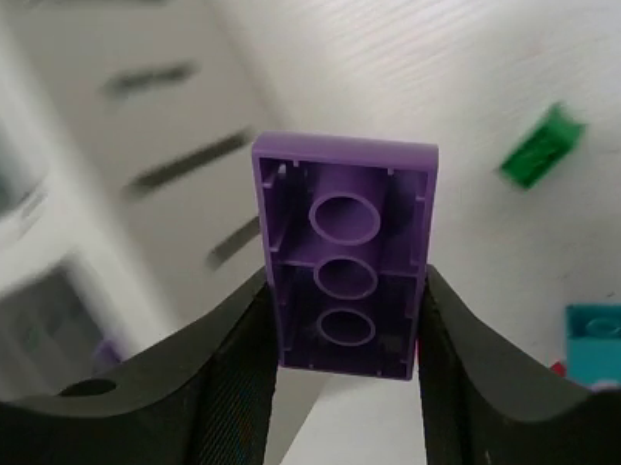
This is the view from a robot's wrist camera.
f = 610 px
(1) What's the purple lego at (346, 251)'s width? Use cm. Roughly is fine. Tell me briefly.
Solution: Something like 3 cm.
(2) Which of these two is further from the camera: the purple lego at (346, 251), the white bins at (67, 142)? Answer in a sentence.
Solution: The white bins sit farther back.
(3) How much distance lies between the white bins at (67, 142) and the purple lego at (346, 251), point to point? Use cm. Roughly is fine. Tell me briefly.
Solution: Looks like 9 cm.
